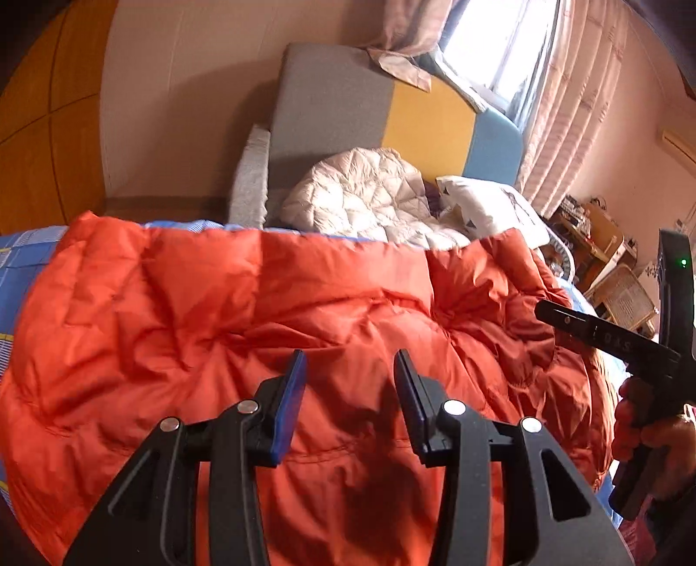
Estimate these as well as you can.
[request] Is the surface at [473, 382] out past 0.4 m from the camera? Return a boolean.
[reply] False
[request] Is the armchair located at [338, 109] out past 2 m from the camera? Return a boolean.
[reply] False
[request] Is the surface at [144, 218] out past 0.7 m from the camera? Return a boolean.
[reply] True
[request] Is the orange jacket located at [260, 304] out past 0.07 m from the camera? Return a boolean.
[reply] True
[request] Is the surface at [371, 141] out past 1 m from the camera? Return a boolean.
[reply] False
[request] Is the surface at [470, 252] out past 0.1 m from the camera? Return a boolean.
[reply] True
